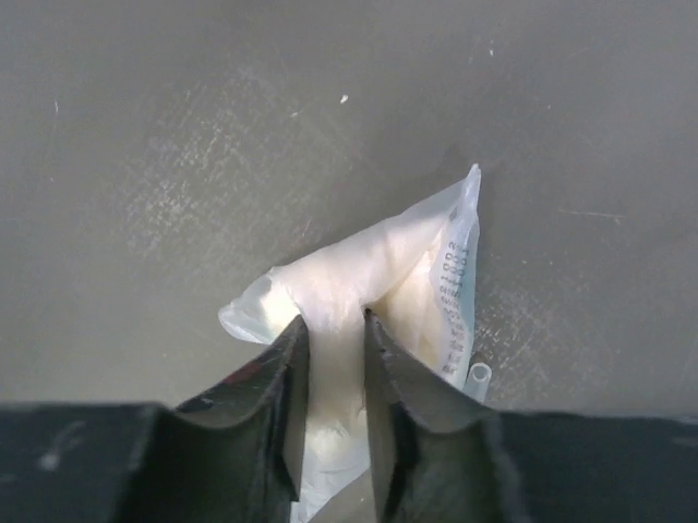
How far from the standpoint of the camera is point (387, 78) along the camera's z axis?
0.148m

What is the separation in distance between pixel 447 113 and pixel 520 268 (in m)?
0.061

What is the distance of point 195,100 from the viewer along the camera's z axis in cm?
15.7

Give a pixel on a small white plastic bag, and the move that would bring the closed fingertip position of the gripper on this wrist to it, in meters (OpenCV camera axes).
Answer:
[377, 267], offset (0.013, -0.019, -0.007)

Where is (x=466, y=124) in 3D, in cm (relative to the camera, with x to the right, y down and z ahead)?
(4.1, -4.9, 14.8)

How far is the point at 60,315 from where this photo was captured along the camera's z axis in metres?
0.180

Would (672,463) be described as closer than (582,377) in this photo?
Yes

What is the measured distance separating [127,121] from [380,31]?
10.0cm

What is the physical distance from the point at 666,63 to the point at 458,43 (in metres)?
0.067

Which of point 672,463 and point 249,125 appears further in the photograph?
point 249,125

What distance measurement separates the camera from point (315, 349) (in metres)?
0.138

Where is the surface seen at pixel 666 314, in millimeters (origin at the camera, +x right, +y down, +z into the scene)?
(115, 18, 153)

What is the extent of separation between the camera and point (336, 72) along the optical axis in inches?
5.88

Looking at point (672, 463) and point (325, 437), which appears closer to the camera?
point (672, 463)

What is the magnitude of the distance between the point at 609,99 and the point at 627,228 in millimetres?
44

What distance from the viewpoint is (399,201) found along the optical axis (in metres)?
0.156

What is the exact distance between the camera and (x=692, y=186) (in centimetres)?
14.4

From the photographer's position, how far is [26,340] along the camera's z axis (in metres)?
0.185
